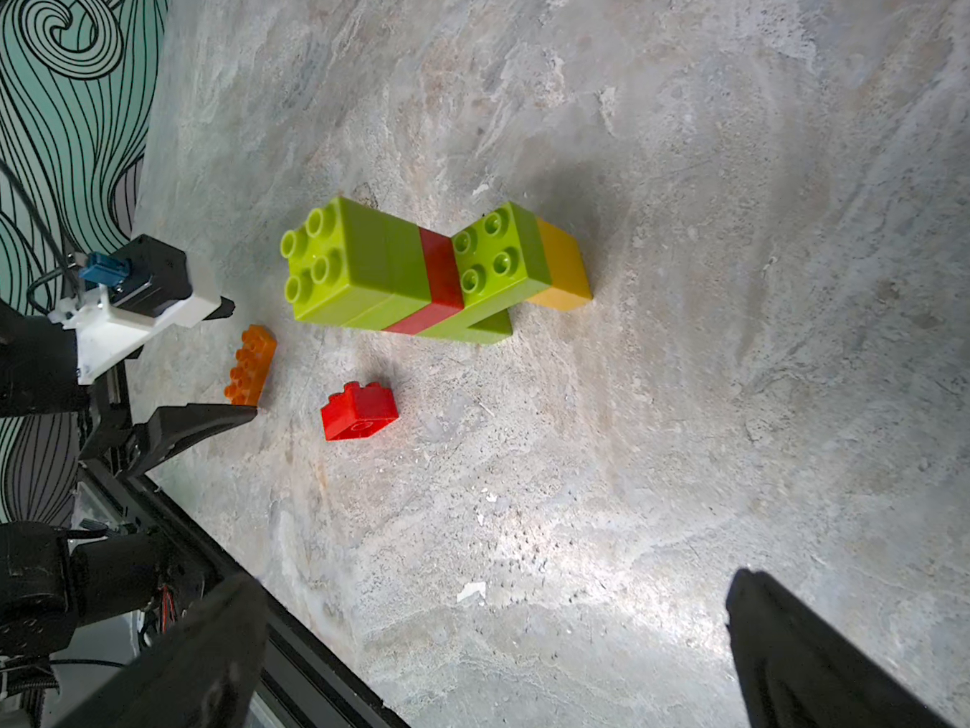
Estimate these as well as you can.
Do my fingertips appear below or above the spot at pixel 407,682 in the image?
above

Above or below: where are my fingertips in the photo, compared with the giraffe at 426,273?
below

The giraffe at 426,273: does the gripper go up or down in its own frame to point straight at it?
up

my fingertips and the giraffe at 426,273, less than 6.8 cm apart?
no

